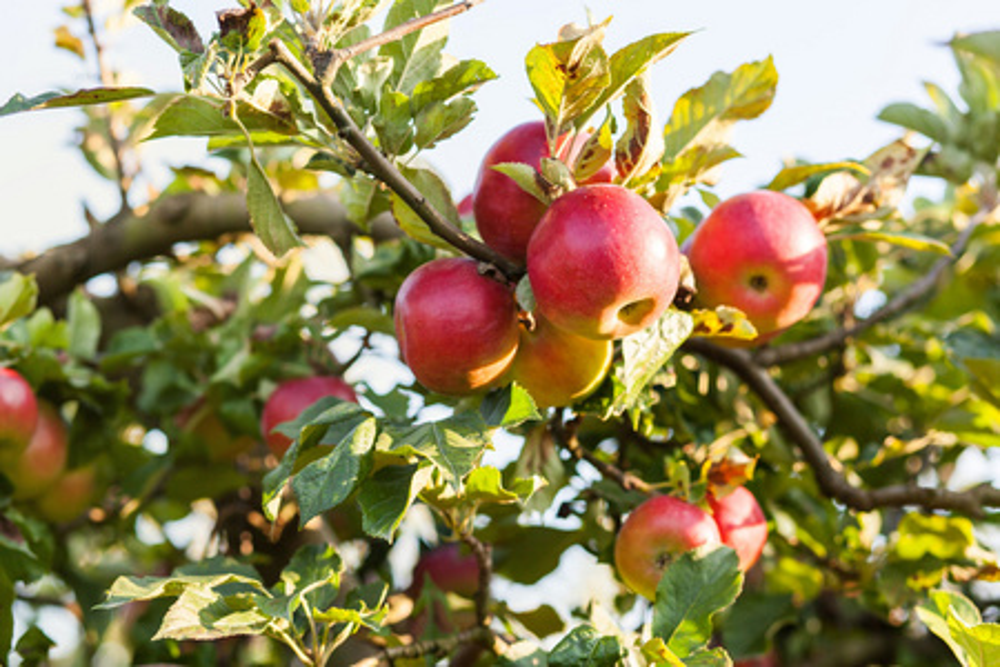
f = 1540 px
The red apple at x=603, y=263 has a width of 69 mm.
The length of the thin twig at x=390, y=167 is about 155 mm.
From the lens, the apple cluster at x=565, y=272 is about 694 mm away.
